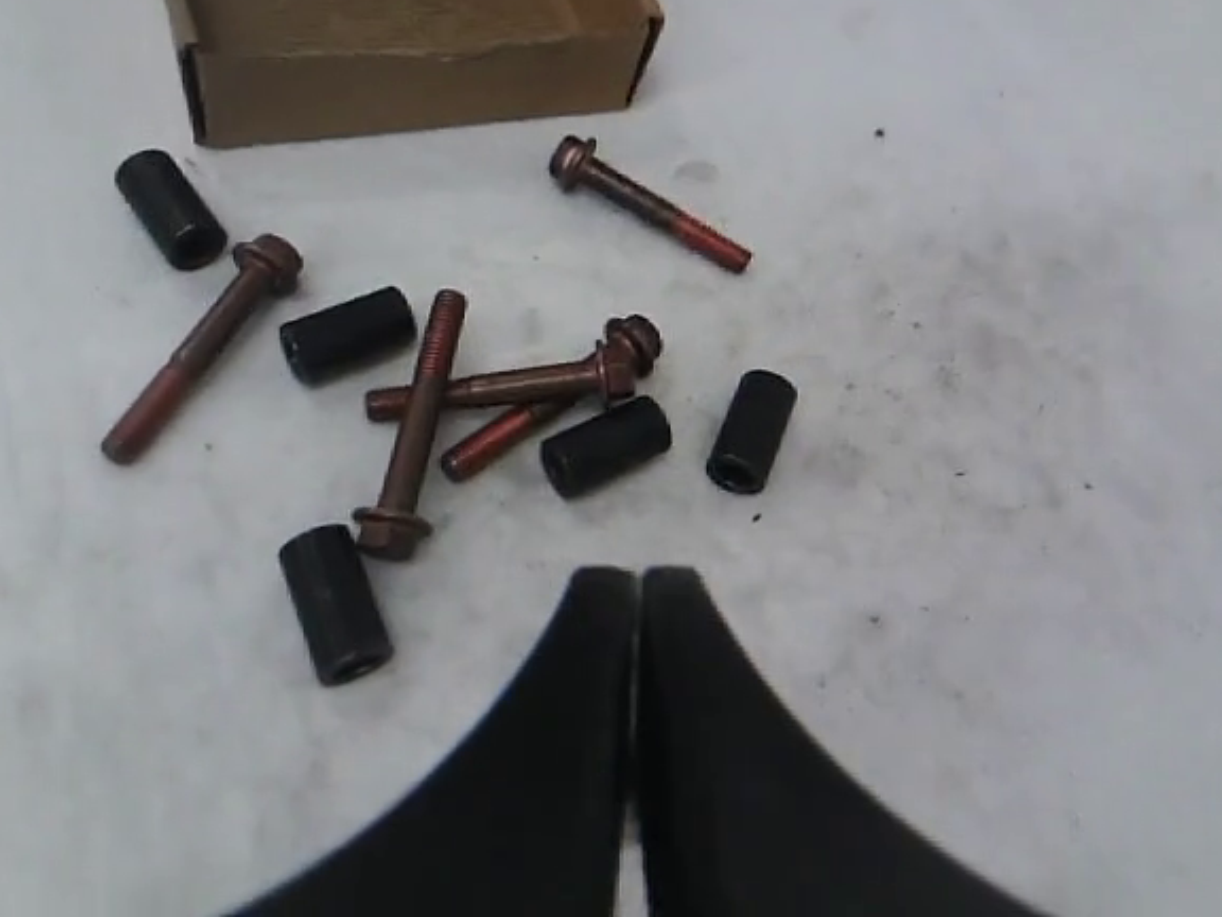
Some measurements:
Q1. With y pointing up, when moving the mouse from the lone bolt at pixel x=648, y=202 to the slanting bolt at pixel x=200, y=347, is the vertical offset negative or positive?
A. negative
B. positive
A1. A

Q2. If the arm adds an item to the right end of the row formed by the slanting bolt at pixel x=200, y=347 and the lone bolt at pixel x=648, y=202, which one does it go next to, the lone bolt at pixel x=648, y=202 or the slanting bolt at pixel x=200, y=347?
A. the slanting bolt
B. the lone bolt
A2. B

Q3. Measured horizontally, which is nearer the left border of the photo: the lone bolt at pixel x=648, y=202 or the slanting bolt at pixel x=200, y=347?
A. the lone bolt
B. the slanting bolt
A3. B

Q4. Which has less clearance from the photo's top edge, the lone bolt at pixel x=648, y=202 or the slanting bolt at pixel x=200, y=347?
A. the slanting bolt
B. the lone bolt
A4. B

